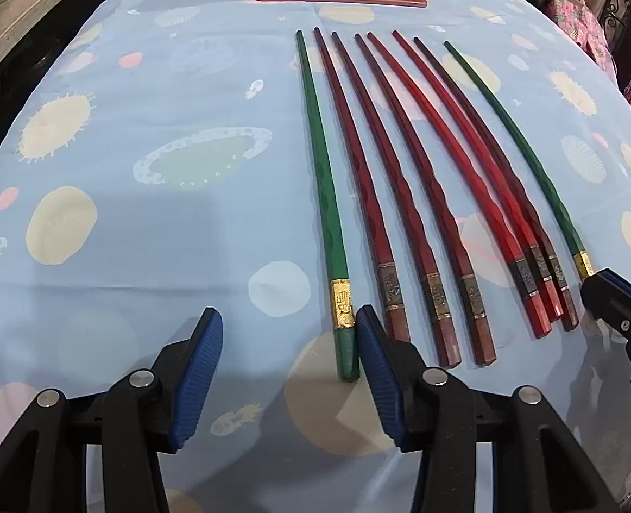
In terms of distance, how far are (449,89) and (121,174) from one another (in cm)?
21.8

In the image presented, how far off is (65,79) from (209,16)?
0.453 ft

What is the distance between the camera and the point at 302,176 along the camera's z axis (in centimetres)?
15.8

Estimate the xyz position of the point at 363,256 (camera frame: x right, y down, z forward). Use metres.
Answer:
(0.021, 0.000, 0.143)

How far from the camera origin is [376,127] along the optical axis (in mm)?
174

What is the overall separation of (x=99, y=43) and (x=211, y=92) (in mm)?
163

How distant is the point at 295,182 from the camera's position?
0.16 meters

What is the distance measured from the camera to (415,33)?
232 mm

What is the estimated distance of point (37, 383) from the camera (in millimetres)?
102

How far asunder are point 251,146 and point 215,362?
0.355ft

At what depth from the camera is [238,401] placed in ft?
0.37

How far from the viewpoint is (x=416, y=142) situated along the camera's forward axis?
0.17 m

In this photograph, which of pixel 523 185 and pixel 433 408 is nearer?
pixel 433 408

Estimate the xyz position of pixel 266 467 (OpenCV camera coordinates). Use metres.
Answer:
(-0.016, 0.077, 0.104)

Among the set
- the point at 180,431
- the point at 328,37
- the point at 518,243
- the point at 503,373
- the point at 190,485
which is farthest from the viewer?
the point at 328,37

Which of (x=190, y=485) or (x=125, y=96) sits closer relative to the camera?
(x=190, y=485)

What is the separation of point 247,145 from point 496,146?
14.9cm

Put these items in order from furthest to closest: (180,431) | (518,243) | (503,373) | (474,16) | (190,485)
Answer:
(474,16) → (518,243) → (503,373) → (190,485) → (180,431)

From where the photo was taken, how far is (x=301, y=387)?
0.387ft

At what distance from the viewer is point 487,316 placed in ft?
0.44

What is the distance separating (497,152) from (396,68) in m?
0.09

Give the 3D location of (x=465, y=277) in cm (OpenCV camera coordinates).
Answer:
(6.7, 1.0, 13.8)

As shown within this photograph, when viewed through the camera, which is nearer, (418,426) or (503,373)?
(418,426)
